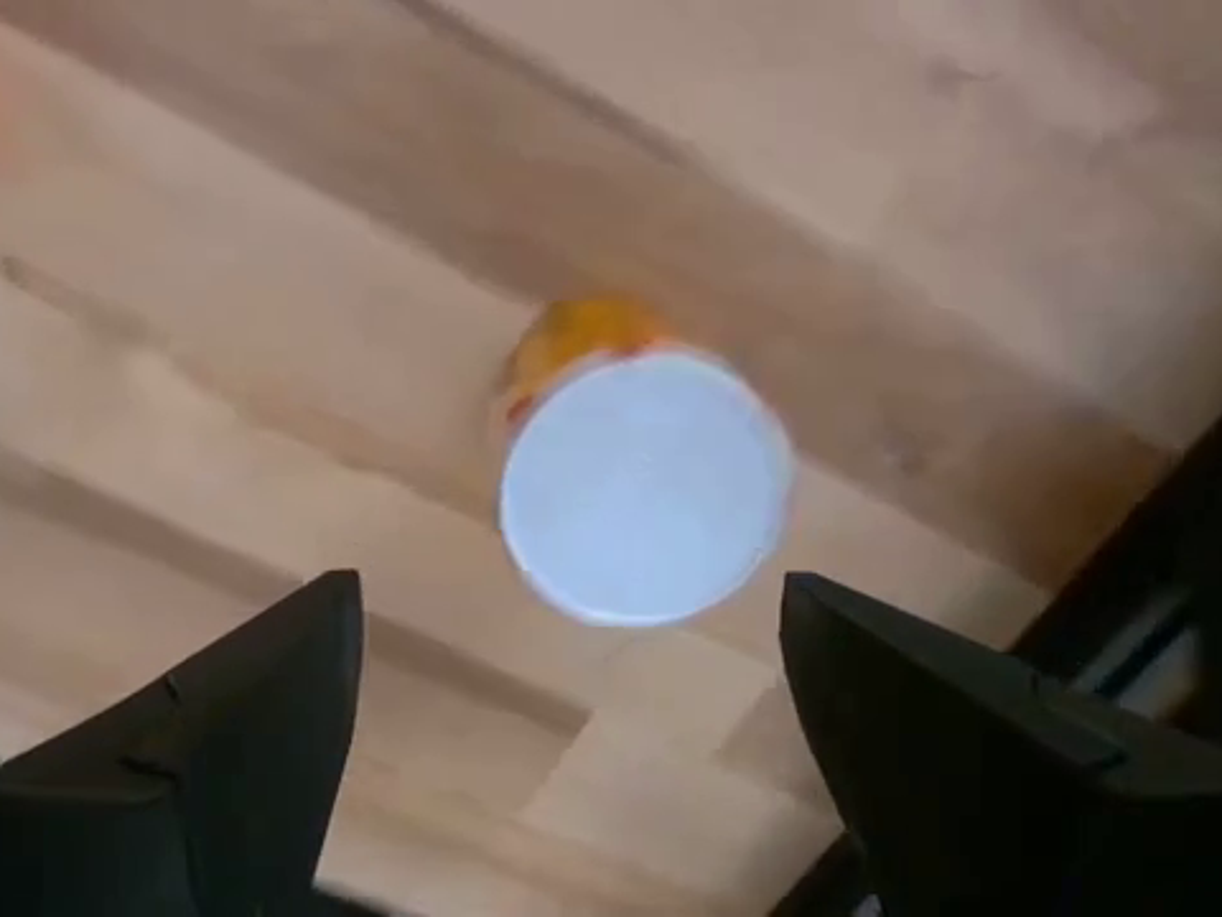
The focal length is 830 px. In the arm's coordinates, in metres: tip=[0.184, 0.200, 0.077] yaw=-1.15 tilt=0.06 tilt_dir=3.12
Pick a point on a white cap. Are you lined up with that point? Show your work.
White cap: pixel (647, 472)
Spot straight below the gripper: (575, 520)
Error right in the picture ~ 0.011 m
Error up in the picture ~ 0.008 m
Picture right, in the arm's axes = (cos(yaw), sin(yaw)) = (cos(-1.15), sin(-1.15)) = (0.408, -0.913)
Picture up, in the arm's axes = (-sin(yaw), cos(yaw)) = (0.913, 0.408)
Move = error right * picture right + error up * picture up = 0.011 * (0.408, -0.913) + 0.008 * (0.913, 0.408) = (0.012, -0.007) m
Goal = tip + move = (0.184, 0.200) + (0.012, -0.007) = (0.196, 0.193) m
Distance to move = sqrt(0.012**2 + (-0.007)**2) = 0.014 m
Lined up (within 0.02 m)? 0.014 < 0.02, so yes
